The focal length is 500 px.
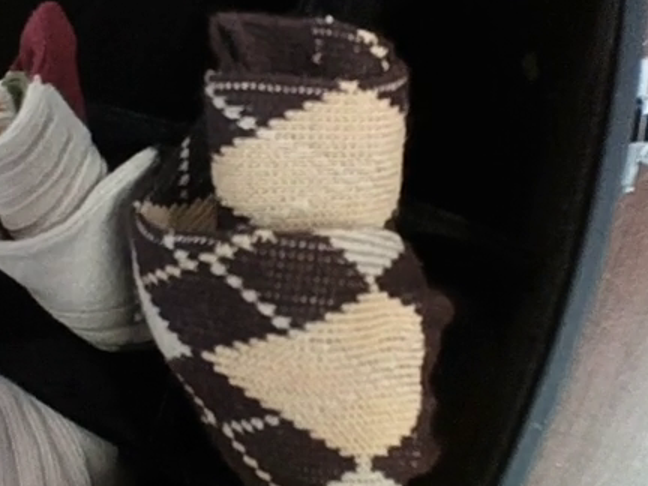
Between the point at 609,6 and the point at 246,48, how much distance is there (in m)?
0.08

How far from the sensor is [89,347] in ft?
0.52

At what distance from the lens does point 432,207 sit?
0.12 metres

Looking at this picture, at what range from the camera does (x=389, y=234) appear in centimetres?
9.8

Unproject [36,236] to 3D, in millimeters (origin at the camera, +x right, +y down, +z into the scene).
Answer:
(-72, -2, 113)

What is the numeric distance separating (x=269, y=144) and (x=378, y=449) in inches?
2.37

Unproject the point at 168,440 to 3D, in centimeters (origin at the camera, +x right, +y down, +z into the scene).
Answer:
(-4.0, 5.2, 12.1)

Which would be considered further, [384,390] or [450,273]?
[450,273]

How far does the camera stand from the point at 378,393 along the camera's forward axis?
9.0 centimetres

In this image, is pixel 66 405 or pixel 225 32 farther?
pixel 66 405

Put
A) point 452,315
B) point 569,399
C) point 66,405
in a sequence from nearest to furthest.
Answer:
1. point 452,315
2. point 66,405
3. point 569,399

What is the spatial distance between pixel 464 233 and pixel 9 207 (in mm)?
111

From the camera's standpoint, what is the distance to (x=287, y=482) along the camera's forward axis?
0.09 m

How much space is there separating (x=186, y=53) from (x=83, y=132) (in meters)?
0.05

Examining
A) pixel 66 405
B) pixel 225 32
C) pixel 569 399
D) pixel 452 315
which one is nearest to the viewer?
pixel 225 32

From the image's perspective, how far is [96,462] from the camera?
121mm

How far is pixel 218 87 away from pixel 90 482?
0.348 feet

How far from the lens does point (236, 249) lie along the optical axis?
0.09 meters

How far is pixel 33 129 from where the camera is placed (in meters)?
0.10

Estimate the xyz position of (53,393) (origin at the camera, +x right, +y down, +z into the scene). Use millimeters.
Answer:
(-81, 45, 131)

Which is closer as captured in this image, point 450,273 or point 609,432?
point 450,273

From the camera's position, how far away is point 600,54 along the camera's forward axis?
3.68 inches
